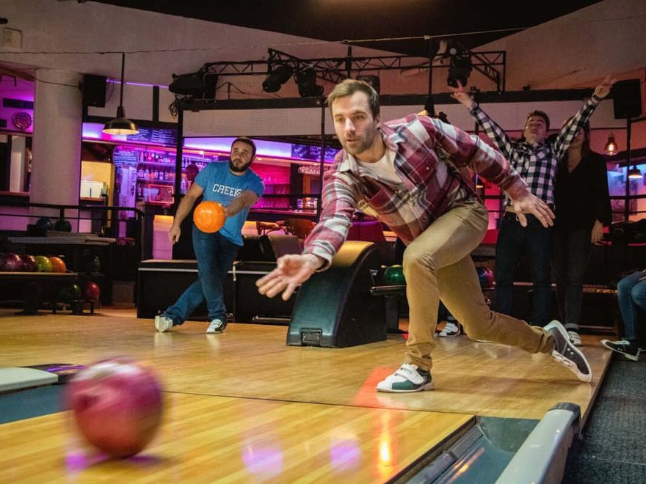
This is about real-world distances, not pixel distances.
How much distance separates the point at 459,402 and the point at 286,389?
2.08 feet

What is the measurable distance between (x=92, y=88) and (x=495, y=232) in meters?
7.24

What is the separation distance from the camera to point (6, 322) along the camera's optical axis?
561cm

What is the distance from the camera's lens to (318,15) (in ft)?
39.8

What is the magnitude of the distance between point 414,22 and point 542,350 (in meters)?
10.0

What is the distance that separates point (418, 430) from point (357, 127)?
1013mm

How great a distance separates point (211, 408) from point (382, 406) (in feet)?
1.84

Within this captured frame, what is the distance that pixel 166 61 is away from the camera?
12.8 meters

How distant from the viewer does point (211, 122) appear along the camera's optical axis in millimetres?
12839

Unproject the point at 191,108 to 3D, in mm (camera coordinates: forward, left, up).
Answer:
(12584, 2305, 2331)

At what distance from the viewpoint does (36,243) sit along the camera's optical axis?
9.51m

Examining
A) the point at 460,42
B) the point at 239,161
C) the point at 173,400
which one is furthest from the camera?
the point at 460,42

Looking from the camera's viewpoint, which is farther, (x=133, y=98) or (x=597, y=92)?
(x=133, y=98)

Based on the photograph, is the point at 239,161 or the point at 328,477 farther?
the point at 239,161

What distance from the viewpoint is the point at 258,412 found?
219 centimetres

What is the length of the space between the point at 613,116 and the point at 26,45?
944 centimetres

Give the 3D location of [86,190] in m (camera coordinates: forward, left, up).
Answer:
(14.15, 4.65, 1.02)

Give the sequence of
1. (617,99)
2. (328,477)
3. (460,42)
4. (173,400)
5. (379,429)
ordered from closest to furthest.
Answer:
(328,477) → (379,429) → (173,400) → (617,99) → (460,42)

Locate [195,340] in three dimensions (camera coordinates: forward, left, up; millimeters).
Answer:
(4511, 799, -619)

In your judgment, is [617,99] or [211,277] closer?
[211,277]

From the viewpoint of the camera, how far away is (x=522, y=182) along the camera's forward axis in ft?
8.92

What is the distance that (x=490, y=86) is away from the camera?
13518mm

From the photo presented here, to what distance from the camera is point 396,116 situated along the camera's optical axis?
12161 mm
